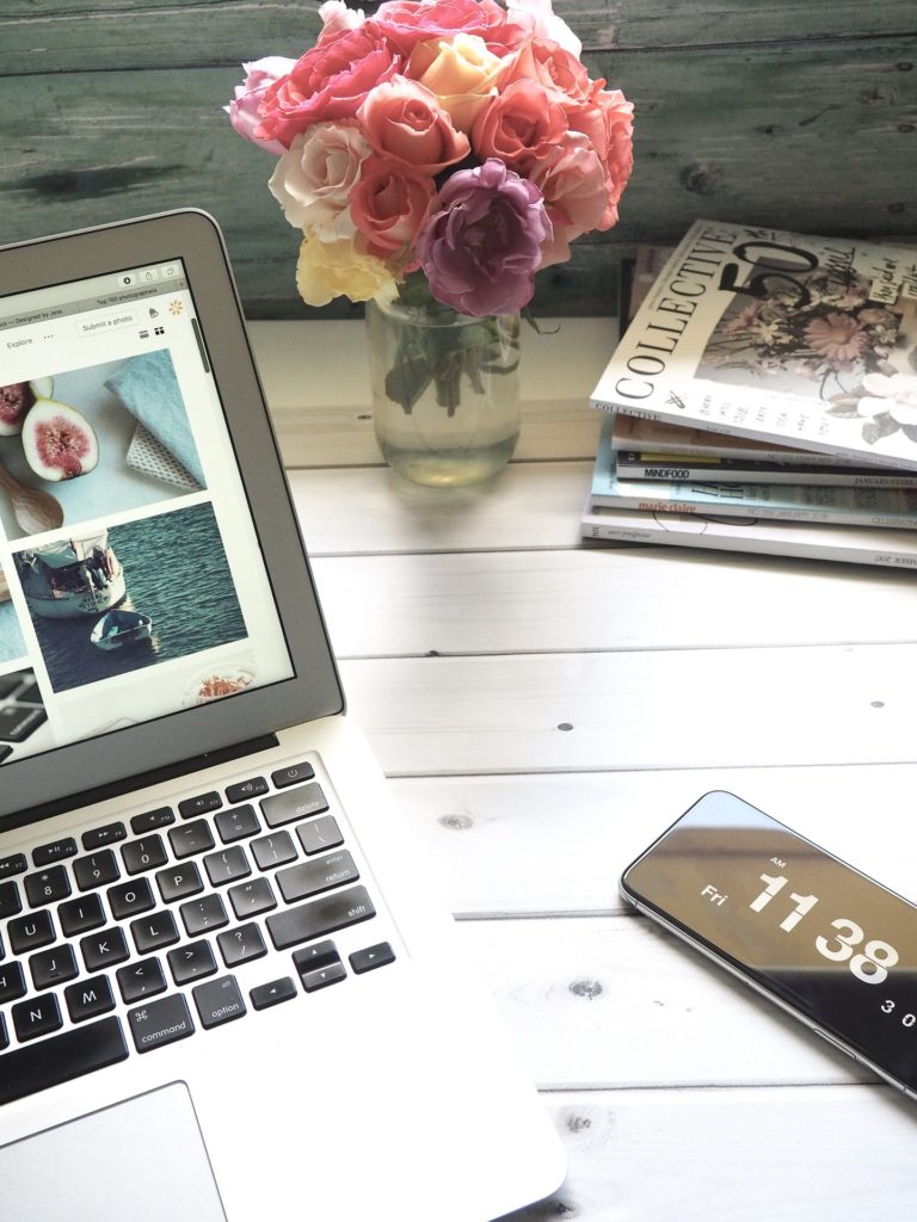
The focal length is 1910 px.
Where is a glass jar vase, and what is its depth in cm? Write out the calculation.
Location: (444, 392)
Edge pixels: (419, 306), (466, 485)
Span in the image = √((466 − 419)² + (485 − 306)²) = 185 px
Physical span ≈ 9.7 cm
Distance from the camera = focal length × physical span ÷ span in the image = 1910 × 9.7 ÷ 185 = 100.1 cm
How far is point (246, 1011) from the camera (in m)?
0.732
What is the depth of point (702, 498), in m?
0.983
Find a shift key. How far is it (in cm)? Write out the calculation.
Location: (319, 917)
Edge pixels: (270, 934), (370, 900)
Span in the image = √((370 − 270)² + (934 − 900)²) = 106 px
Physical span ≈ 4.2 cm
Distance from the camera = focal length × physical span ÷ span in the image = 1910 × 4.2 ÷ 106 = 75.7 cm
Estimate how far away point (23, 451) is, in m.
0.773
